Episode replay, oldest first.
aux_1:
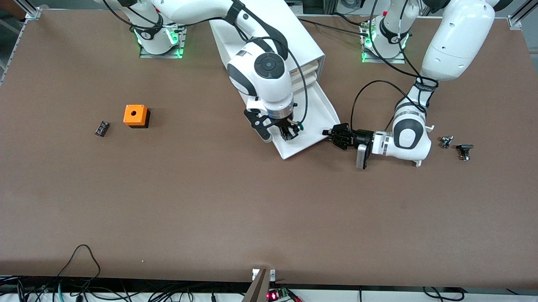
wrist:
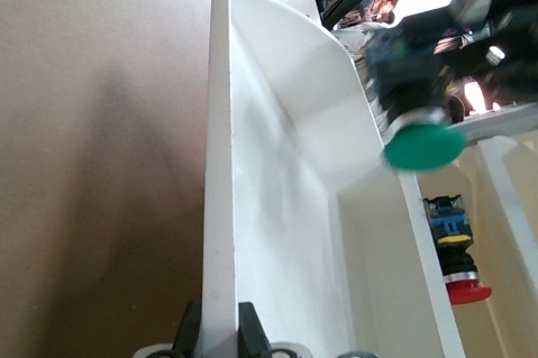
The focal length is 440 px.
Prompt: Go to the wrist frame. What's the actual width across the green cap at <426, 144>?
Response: 4.7 cm.

